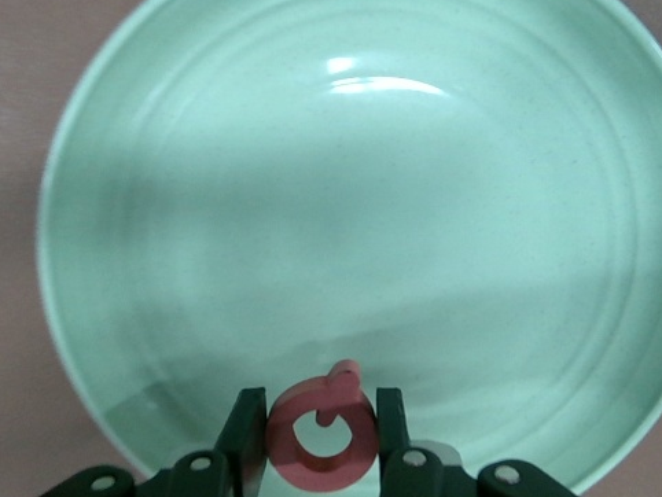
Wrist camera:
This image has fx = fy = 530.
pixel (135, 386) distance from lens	177 millimetres.
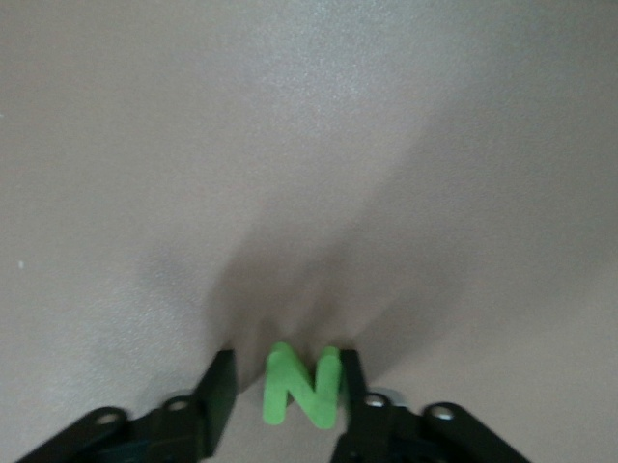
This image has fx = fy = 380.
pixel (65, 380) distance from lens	158 millimetres.
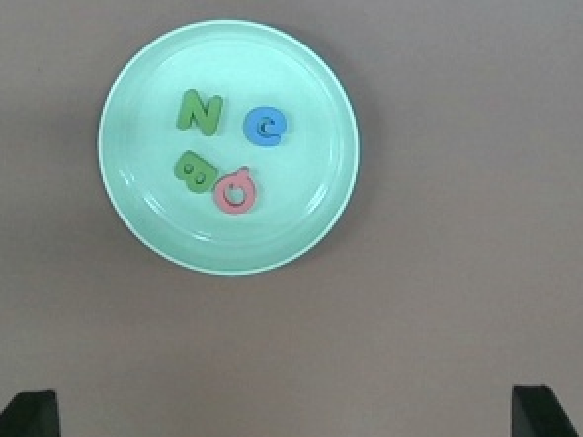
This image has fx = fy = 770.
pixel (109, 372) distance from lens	669 millimetres.
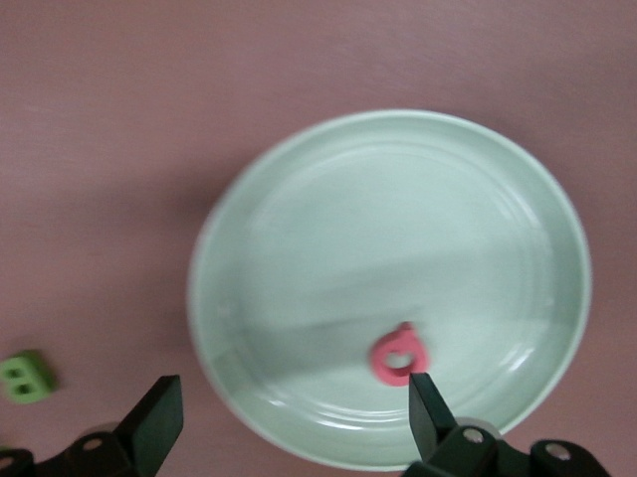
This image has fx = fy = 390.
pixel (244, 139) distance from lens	195 millimetres.
